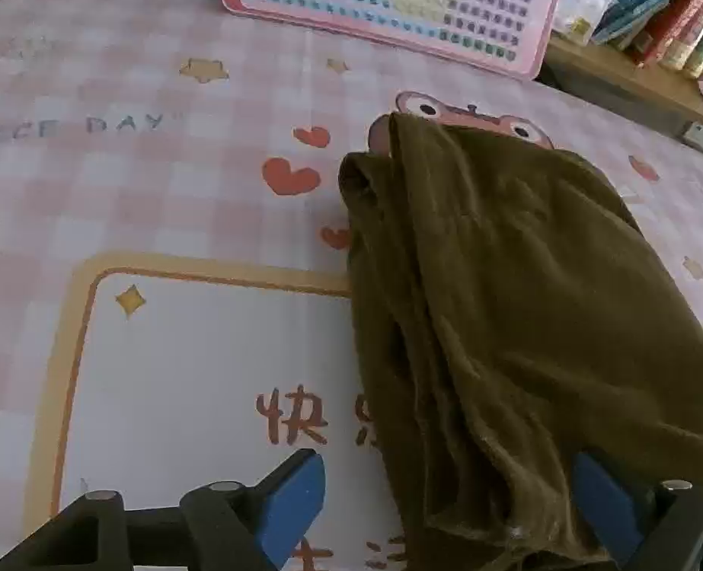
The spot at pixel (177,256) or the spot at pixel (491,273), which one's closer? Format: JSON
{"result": "spot at pixel (491,273)"}
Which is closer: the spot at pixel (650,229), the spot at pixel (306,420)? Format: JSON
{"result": "spot at pixel (306,420)"}
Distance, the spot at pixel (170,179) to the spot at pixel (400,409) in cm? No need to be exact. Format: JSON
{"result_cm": 17}
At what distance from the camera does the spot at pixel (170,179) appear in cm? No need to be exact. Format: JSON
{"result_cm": 29}
